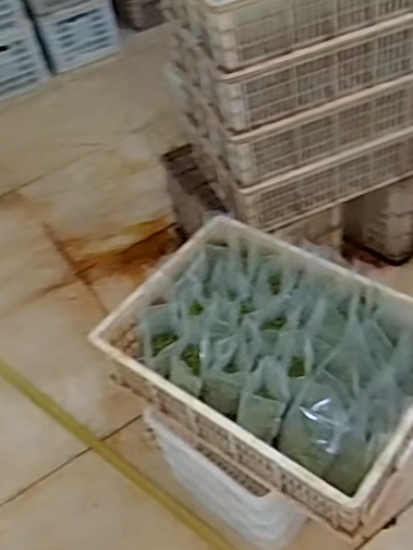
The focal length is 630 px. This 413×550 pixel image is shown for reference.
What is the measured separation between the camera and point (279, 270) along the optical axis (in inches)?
51.78

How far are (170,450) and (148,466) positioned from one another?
304 millimetres

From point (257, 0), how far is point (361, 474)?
0.905 meters

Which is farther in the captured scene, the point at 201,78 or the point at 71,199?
the point at 71,199

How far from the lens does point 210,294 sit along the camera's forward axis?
132.9cm

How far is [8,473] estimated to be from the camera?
158.7 cm

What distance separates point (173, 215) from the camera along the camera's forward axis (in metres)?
2.038

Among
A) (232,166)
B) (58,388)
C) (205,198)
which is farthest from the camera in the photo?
(58,388)

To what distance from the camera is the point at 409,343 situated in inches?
44.70

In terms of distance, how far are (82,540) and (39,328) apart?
0.764 m

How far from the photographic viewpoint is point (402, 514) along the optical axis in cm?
140.9

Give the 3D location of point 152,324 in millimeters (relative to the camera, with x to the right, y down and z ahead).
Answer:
(-112, 101, 1323)

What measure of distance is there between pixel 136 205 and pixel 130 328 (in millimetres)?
899

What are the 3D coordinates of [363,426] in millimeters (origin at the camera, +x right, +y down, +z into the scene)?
(264, 255, 1055)

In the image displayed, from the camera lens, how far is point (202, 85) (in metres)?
1.504

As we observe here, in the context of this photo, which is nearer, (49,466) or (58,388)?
(49,466)

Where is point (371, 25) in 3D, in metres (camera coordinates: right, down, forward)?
(0.354, -0.538, 1.325)

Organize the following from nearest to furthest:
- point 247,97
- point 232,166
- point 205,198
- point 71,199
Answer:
point 247,97 < point 232,166 < point 205,198 < point 71,199

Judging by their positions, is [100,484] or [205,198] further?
[205,198]

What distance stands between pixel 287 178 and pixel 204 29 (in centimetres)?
41.9

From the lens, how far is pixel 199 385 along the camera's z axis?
3.871 feet

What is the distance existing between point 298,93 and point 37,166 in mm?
1521

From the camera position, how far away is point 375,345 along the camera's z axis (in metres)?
1.148
